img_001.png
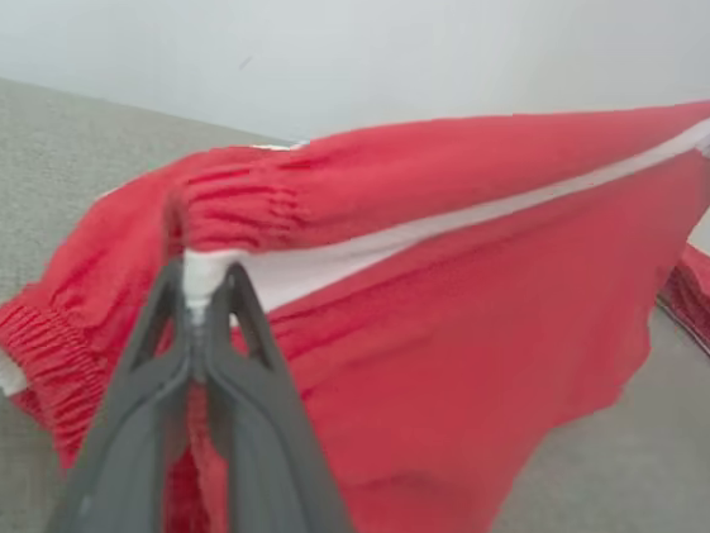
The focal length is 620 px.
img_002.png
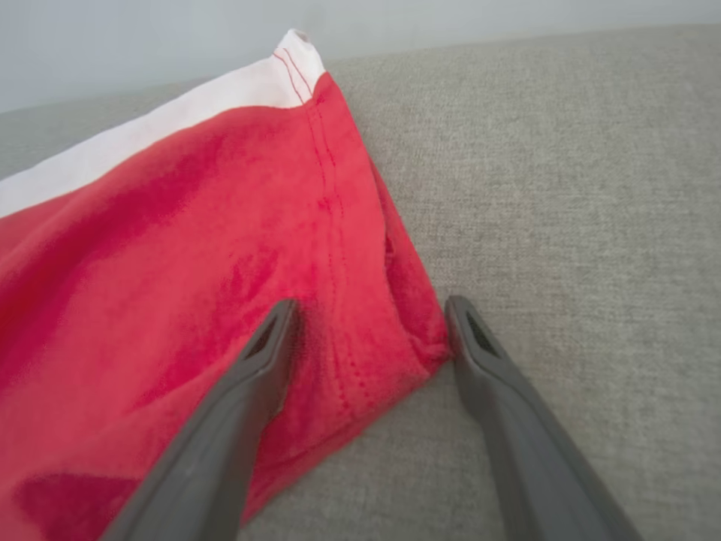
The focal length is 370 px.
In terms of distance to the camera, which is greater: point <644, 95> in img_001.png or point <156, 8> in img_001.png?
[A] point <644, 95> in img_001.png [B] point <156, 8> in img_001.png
[A]

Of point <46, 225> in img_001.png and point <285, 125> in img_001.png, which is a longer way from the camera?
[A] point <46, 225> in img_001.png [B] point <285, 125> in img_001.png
[B]

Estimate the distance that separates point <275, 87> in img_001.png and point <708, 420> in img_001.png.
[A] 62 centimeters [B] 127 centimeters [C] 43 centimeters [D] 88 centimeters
[C]

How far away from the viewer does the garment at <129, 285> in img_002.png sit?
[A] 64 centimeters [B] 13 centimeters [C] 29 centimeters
[B]

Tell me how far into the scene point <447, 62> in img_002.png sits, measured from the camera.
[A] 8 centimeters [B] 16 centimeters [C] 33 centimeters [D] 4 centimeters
[B]

